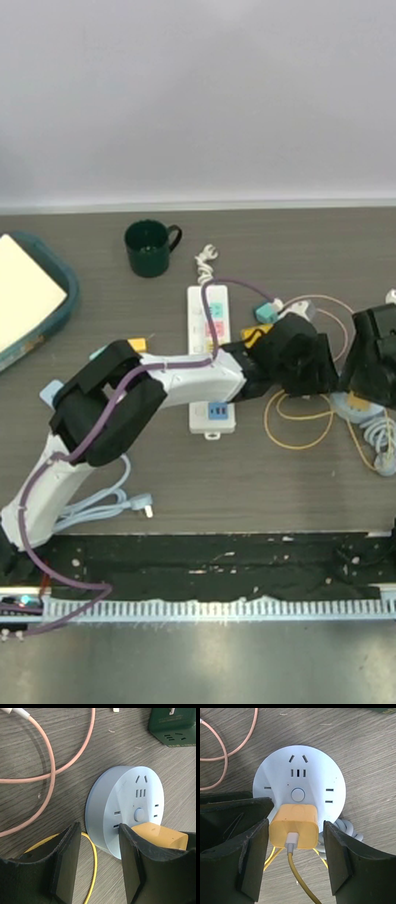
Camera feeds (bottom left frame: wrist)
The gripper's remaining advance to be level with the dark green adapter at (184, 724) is 89 millimeters.
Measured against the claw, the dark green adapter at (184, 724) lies right.
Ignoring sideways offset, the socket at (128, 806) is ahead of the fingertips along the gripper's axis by 17 millimeters.
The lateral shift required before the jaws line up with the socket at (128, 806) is 29 millimeters right.
